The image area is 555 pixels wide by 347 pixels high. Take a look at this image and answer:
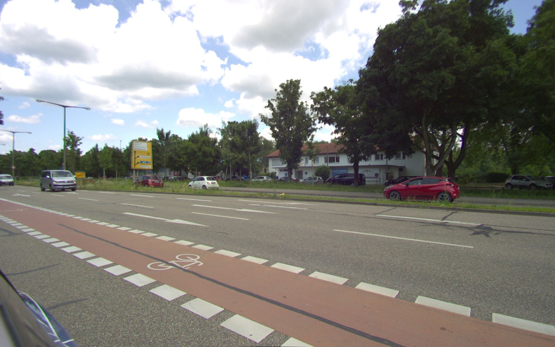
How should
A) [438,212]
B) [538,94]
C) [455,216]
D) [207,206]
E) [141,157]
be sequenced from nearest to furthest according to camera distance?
[455,216]
[438,212]
[207,206]
[538,94]
[141,157]

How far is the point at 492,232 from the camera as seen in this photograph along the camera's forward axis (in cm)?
675

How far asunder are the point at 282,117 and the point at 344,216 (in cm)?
3155

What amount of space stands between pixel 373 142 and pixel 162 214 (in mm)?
19492

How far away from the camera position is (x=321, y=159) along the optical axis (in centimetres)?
6207

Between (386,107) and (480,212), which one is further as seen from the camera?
(386,107)

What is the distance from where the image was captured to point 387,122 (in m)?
20.8

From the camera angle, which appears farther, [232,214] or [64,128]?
[64,128]

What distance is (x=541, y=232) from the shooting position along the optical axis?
6674mm

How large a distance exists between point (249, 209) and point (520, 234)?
8428 millimetres

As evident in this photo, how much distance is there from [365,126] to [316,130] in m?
6.78

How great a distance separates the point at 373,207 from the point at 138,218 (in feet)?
30.1

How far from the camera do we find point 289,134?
40357 mm

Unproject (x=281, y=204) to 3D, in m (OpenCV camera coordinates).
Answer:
(0.42, 1.48, 14.02)

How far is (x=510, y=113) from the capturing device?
1904cm

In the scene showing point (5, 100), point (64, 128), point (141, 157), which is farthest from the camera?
point (141, 157)

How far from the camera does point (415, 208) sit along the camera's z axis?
11.6 m

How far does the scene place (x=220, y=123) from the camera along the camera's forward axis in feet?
215

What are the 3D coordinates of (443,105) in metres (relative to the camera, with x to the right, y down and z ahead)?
(12.31, -4.72, 20.86)

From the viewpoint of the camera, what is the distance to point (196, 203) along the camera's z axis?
14.8 m

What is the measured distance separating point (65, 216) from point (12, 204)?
27.3 ft

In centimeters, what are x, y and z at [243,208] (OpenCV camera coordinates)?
(-125, 149, 1235)

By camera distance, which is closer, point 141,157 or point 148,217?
point 148,217
